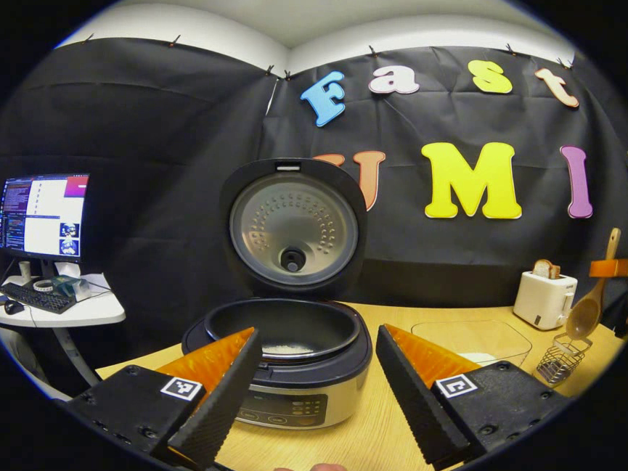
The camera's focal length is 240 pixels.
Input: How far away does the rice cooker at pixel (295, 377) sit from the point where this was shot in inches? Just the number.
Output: 6.0
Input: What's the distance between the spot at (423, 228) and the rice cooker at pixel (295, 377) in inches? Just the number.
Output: 25.3
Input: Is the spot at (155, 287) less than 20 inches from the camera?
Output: No
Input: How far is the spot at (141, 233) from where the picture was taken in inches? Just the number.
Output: 27.1
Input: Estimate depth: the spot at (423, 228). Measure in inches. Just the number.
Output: 26.1
